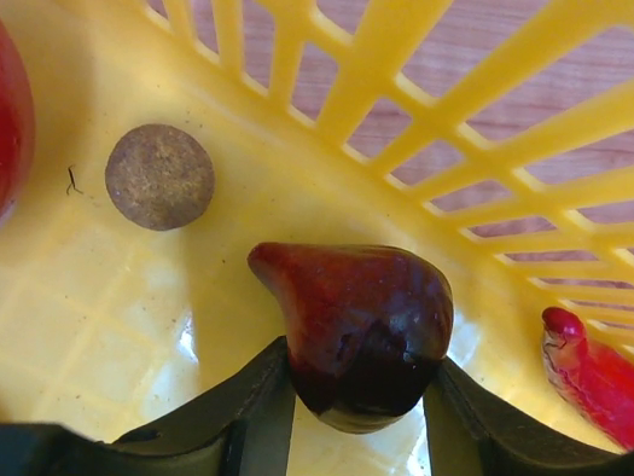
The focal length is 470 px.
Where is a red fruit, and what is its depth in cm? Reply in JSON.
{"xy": [367, 308], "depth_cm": 10.7}
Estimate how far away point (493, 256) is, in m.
0.150
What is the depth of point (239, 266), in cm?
14.7
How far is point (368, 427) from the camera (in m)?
0.125
